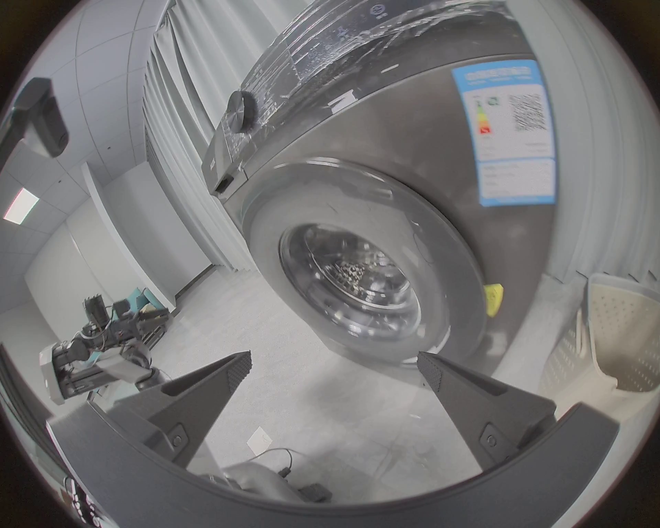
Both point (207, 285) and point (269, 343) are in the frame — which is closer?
point (269, 343)

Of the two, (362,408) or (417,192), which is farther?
(362,408)

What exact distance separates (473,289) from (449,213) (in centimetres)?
10.4

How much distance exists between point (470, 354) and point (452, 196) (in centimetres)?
28.4

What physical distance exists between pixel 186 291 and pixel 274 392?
132.02 inches

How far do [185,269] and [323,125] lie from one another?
373.7 cm

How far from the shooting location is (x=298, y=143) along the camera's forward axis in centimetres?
18.0

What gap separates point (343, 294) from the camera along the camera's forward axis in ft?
1.649

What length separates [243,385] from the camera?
2.536 ft

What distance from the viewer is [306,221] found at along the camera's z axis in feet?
0.893

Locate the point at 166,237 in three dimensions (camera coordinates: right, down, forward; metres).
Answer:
(-2.843, -0.459, 2.411)

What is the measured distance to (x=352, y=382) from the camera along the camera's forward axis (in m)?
0.605

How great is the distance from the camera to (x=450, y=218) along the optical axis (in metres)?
0.147

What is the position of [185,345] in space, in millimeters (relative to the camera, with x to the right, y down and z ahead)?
(-1427, 819, 1367)

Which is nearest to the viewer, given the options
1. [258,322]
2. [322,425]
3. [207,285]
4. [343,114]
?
[343,114]

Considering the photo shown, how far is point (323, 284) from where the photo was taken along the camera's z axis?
19.28 inches

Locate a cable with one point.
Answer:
(291,460)

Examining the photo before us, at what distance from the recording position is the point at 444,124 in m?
0.098
